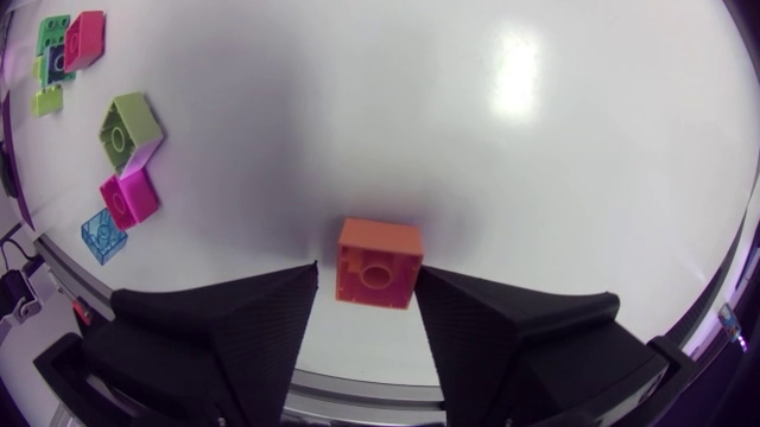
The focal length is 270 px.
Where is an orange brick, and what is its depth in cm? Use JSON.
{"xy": [381, 253], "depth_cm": 11.0}
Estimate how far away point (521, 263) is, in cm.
12.1
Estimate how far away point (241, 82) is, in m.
0.10
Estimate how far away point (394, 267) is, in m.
0.11
